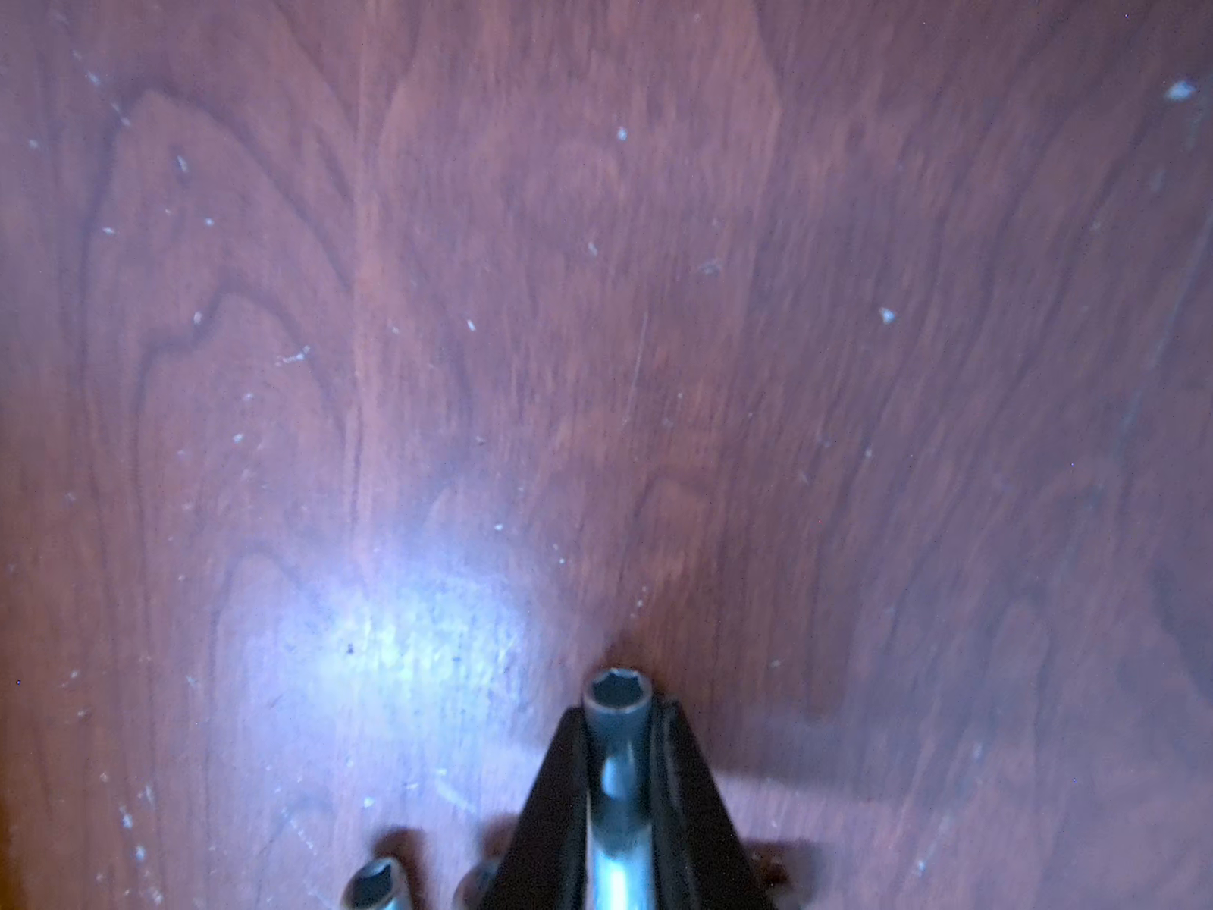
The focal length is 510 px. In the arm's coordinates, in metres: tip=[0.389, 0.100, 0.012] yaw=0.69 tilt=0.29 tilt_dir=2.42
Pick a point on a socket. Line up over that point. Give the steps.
Socket: at (616, 757)
Spot straight below the gripper: (635, 740)
Gap right in the image: about -0.003 m
Gap up in the image: about 0.005 m (measured in the arm's xy plane; from this camera angle, the point appears below the landing spot)
Image right, in the arm's axes = (cos(yaw), sin(yaw)) = (cos(0.69), sin(0.69)) = (0.771, 0.637)
Image up, in the arm's axes = (-sin(yaw), cos(yaw)) = (-0.637, 0.771)
Move = gap right * image right + gap up * image up = -0.003 * (0.771, 0.637) + 0.005 * (-0.637, 0.771) = (-0.005, 0.002) m
New position = tip + move = (0.389, 0.100) + (-0.005, 0.002) = (0.384, 0.102) m
Distance to move = sqrt((-0.005)^2 + 0.002^2) = 0.005 m
Lined up before moving (within 0.02 m)? 0.005 < 0.02, so yes
